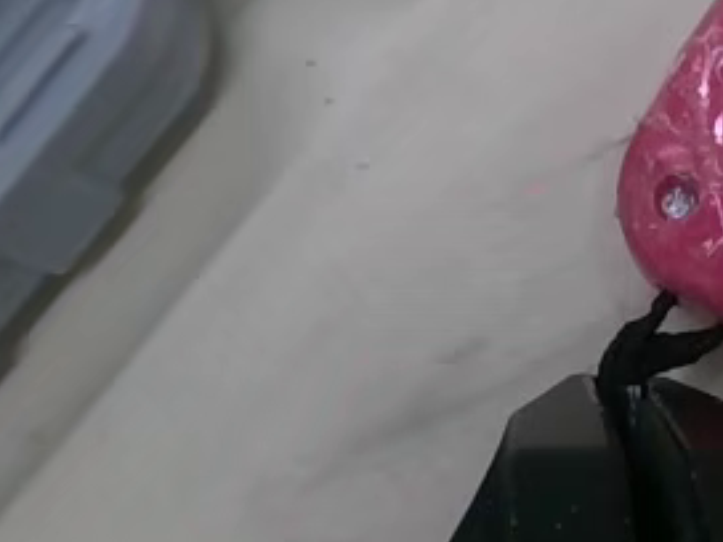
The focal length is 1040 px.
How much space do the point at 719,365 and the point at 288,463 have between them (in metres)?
0.049

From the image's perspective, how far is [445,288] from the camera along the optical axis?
11.6 centimetres

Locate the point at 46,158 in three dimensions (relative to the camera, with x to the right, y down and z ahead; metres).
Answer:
(-0.033, -0.012, 0.117)

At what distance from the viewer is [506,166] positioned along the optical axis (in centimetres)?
11.6

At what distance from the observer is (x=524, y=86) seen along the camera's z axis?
11.8 centimetres

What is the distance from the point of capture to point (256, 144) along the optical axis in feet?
0.422

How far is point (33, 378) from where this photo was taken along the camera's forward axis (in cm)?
13.5

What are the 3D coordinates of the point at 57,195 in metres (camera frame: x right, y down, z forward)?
(-0.033, -0.008, 0.121)

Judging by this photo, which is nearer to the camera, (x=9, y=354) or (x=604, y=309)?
(x=604, y=309)

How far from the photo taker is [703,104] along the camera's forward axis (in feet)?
0.315

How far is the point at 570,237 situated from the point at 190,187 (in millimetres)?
48

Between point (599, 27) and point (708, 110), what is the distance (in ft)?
0.079

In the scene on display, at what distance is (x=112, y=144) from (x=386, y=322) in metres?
0.036

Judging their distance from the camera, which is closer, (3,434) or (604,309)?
(604,309)

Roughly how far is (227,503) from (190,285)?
26 millimetres

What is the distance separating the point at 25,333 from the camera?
0.448 feet

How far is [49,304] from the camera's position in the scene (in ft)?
0.446

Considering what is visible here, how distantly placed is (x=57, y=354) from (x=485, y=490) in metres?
0.073

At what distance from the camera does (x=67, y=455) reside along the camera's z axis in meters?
0.130

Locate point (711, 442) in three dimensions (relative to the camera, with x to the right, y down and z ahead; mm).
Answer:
(28, 14, 78)
